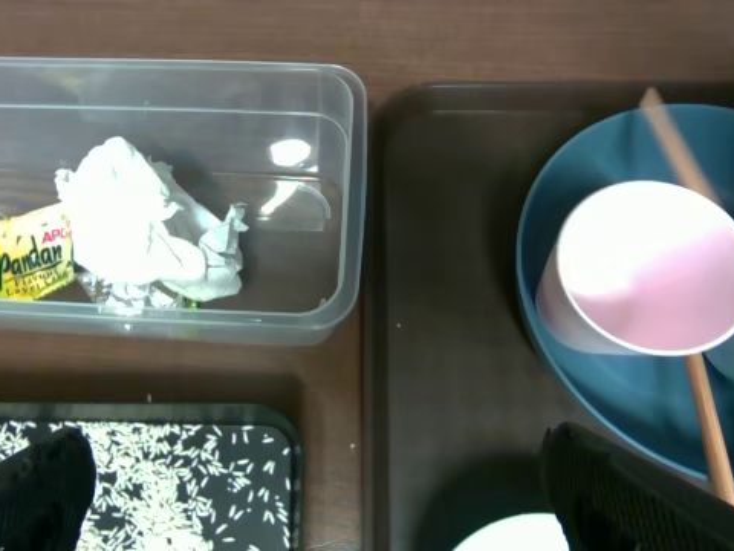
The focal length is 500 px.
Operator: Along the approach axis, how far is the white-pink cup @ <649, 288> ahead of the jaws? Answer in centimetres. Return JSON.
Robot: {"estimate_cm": 16.3}
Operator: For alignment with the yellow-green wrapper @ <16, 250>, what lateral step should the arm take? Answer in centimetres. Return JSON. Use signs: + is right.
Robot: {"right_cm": -18.6}
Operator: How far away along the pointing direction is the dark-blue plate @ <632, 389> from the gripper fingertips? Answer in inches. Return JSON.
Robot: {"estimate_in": 5.8}
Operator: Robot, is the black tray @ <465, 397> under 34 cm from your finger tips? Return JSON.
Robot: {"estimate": true}
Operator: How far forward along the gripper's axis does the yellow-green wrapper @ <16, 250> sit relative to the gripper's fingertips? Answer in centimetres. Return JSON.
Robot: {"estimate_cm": 21.3}
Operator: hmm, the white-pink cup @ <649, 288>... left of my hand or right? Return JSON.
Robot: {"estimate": "right"}
